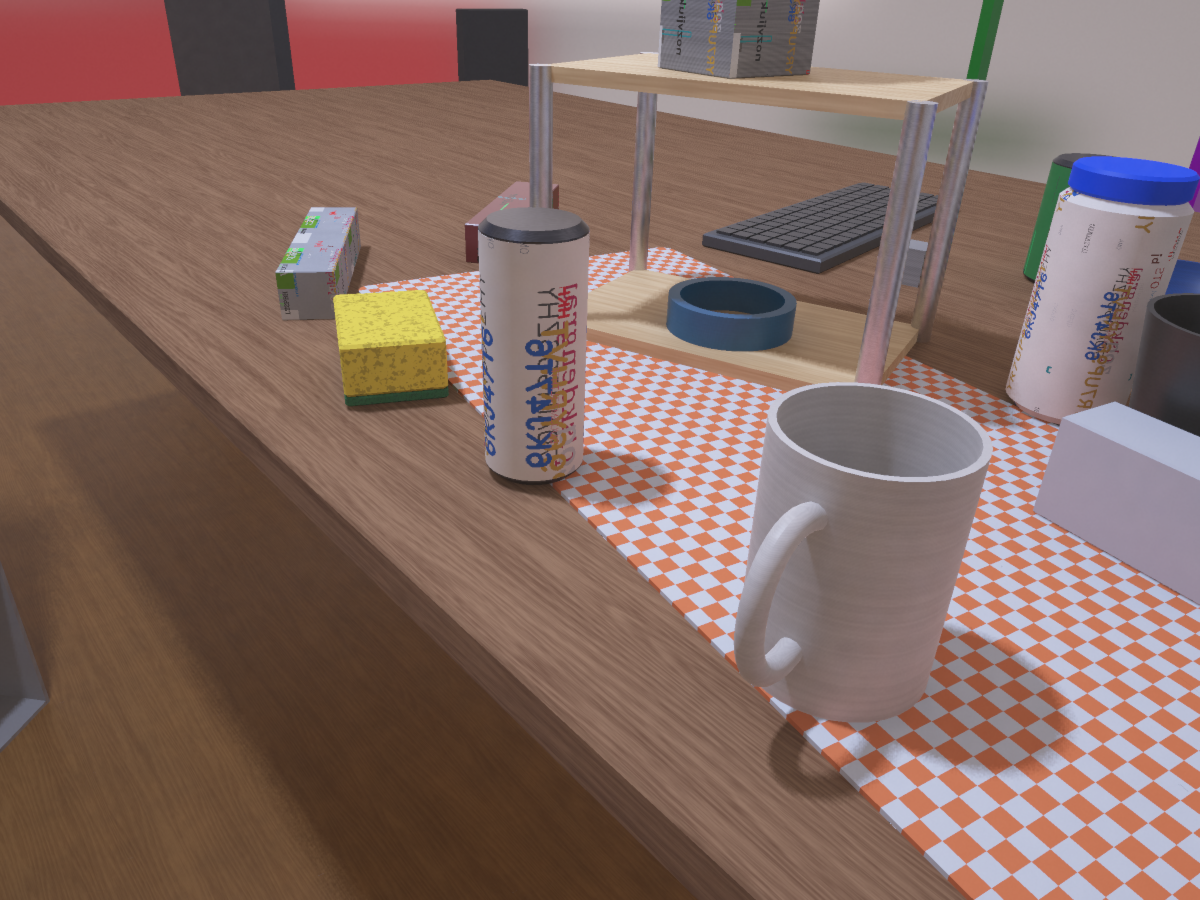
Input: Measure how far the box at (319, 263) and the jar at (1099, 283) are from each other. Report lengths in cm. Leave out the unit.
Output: 52.7
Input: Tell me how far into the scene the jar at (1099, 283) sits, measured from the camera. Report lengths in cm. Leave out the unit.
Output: 50.3
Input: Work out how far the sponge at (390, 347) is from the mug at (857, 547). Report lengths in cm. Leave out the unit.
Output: 33.0
